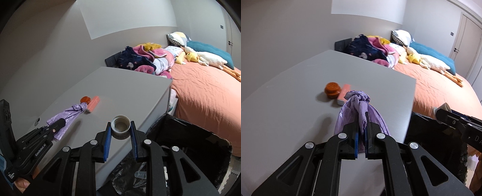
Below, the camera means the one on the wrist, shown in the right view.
- Which of the grey table at <285, 119> and the spot at pixel <355, 178> is at the front, depth-wise? Answer in a sentence.
- Comparing the grey table at <285, 119> with the spot at pixel <355, 178>, the nearer to the camera is the spot at pixel <355, 178>.
- Which of the spot at pixel <426, 77> and the orange round lid at <332, 90> is at the front, depth-wise? Answer in a sentence.
- Comparing the spot at pixel <426, 77> with the orange round lid at <332, 90>, the nearer to the camera is the orange round lid at <332, 90>.
- Which of the spot at pixel <398, 146> and the spot at pixel <421, 18> is at the front, depth-wise? Answer in a sentence.
- Comparing the spot at pixel <398, 146> with the spot at pixel <421, 18>, the nearer to the camera is the spot at pixel <398, 146>.
- Which of the spot at pixel <420, 22> and the spot at pixel <359, 48> is at the front, depth-wise? Answer in a sentence.
- Comparing the spot at pixel <420, 22> with the spot at pixel <359, 48>, the nearer to the camera is the spot at pixel <359, 48>.
- Work out how far the spot at pixel <398, 146> is from the grey table at <285, 119>. Answer in a sentence.
- Measured point to point, the spot at pixel <398, 146> and the grey table at <285, 119> are 258 millimeters apart.
- I want to know how far the spot at pixel <355, 61> is from the camera. Answer in a sentence.
- In camera coordinates, the spot at pixel <355, 61> has a depth of 464 millimeters.
